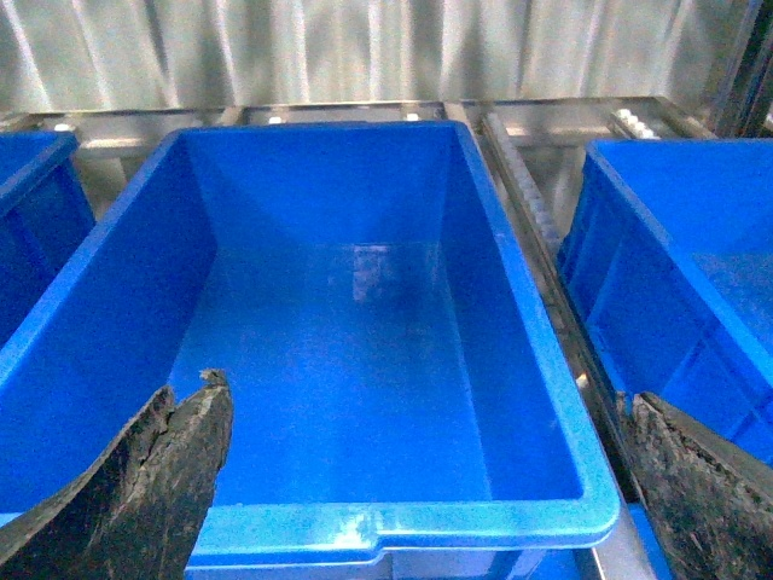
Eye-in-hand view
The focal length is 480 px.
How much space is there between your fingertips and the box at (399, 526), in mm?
about 139 millimeters
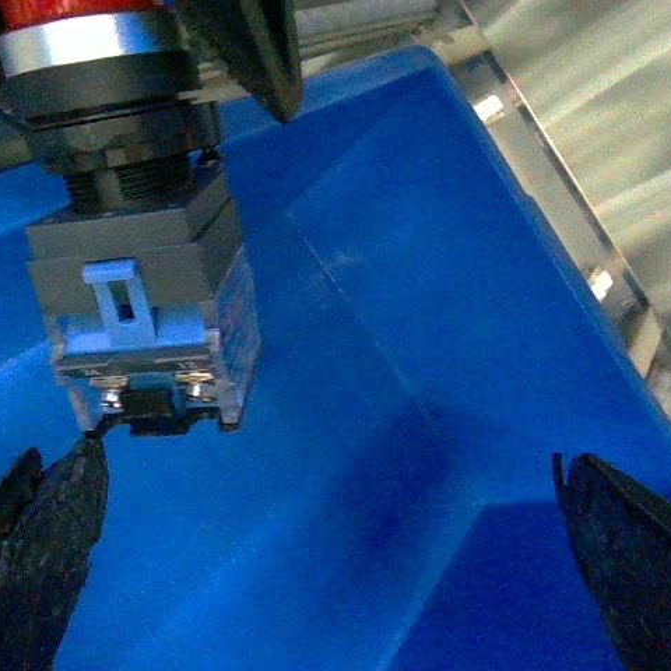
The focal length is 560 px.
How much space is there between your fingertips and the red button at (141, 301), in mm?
about 44 millimeters
